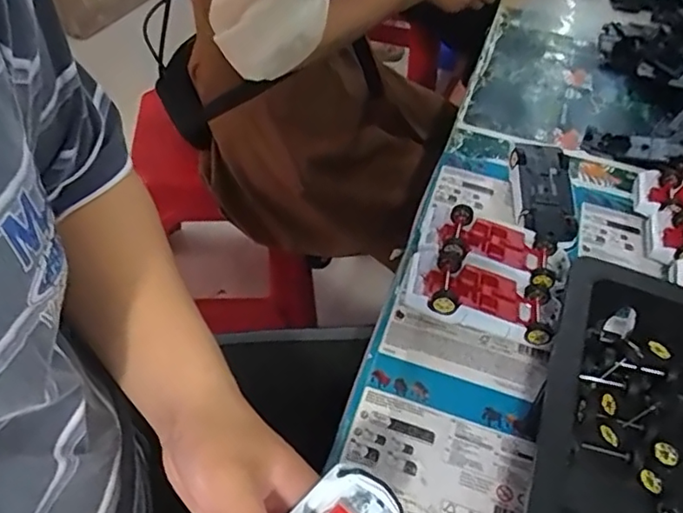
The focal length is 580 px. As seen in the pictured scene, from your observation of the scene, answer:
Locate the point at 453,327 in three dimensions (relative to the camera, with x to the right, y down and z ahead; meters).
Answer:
(0.090, 0.057, 0.468)

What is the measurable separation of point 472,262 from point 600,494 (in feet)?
0.629

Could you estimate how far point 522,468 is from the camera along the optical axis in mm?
402

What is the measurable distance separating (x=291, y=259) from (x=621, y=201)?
639 mm

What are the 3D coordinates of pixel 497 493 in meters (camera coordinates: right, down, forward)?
(0.104, 0.158, 0.389)

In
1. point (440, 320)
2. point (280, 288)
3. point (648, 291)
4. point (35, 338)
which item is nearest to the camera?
point (35, 338)

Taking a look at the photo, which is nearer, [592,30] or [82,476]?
[82,476]

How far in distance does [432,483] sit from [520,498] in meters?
0.059

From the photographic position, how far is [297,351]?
582 mm

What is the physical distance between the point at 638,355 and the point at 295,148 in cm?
54.8

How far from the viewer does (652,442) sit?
0.403 meters

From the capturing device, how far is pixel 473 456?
40.5cm

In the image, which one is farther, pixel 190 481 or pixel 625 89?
pixel 625 89

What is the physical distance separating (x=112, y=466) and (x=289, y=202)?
1.952ft

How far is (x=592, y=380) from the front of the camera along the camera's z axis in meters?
0.425

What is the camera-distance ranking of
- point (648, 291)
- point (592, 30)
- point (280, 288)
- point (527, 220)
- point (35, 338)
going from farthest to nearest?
point (280, 288) → point (592, 30) → point (527, 220) → point (648, 291) → point (35, 338)

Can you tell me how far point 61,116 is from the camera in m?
0.363

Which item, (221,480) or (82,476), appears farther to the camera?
(82,476)

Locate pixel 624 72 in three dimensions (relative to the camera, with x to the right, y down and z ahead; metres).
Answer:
(0.360, -0.234, 0.743)

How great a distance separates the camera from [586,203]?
0.588 m

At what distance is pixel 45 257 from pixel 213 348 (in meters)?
0.127

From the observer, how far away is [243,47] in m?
0.666

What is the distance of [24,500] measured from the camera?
0.921ft
